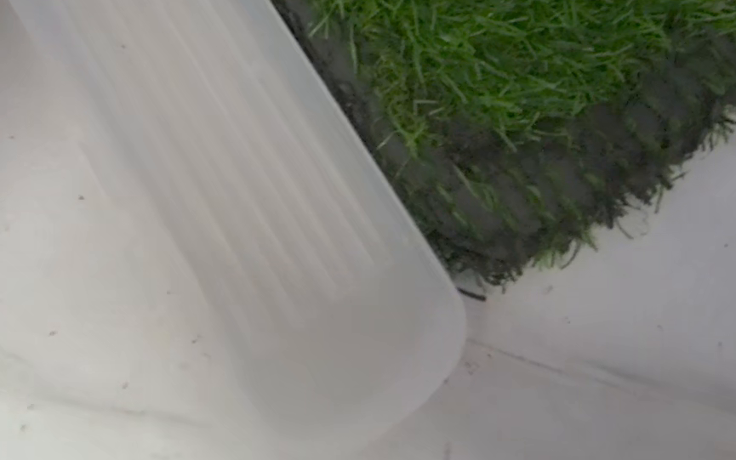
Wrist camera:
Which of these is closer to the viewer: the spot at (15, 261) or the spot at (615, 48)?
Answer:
the spot at (15, 261)
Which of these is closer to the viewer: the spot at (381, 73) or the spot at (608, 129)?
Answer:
the spot at (381, 73)
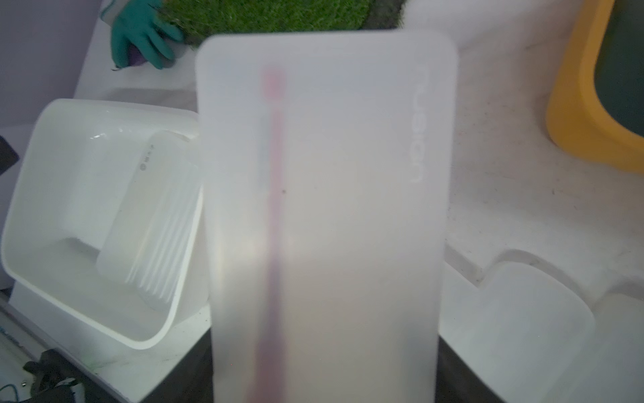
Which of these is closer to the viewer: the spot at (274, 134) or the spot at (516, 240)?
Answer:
the spot at (274, 134)
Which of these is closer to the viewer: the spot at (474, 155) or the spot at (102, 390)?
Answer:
the spot at (474, 155)
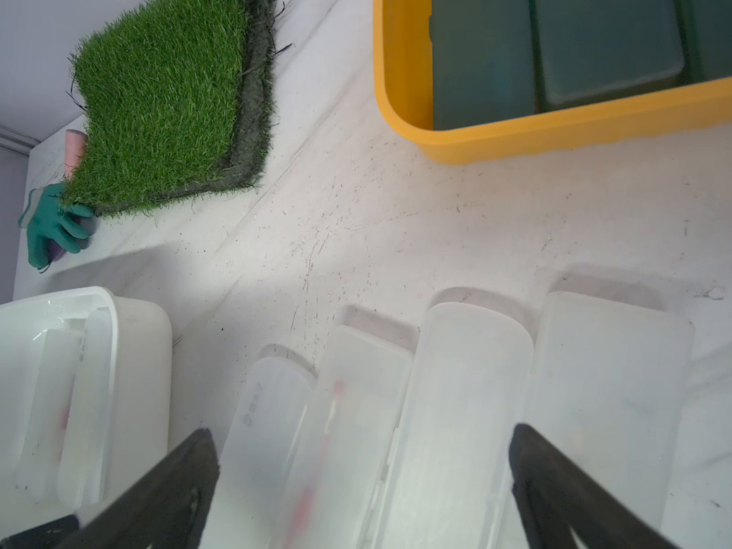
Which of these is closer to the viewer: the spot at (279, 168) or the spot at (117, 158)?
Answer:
the spot at (279, 168)
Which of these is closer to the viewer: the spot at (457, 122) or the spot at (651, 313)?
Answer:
the spot at (651, 313)
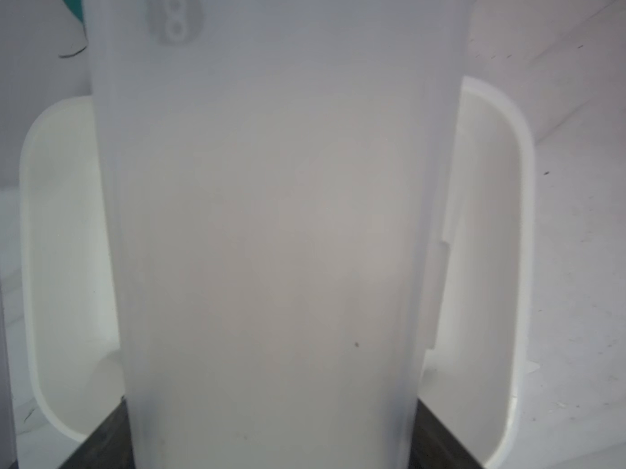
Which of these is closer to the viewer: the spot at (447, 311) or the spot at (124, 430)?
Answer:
the spot at (124, 430)
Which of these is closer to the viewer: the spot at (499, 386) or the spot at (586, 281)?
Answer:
the spot at (499, 386)
